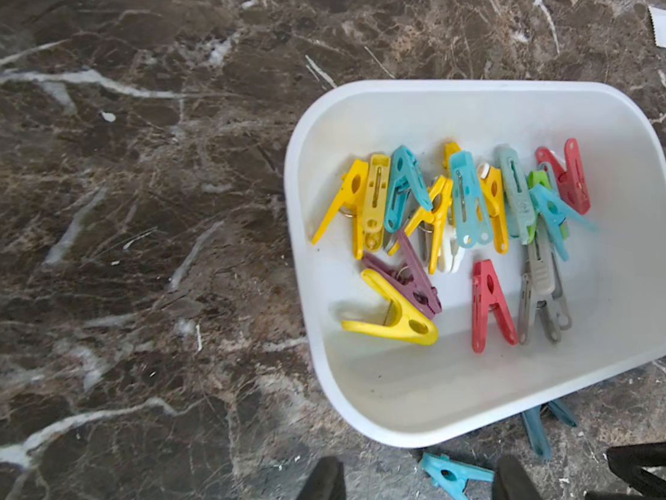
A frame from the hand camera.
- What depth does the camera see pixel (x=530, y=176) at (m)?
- approx. 0.259 m
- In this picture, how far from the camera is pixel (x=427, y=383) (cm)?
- approx. 23.5 cm
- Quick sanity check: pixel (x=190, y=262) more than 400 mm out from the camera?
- no
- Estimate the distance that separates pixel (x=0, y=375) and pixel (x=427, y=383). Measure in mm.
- approx. 204 mm
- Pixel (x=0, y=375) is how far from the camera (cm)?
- approx. 21.3 cm
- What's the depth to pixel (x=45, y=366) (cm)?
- approx. 21.6 cm
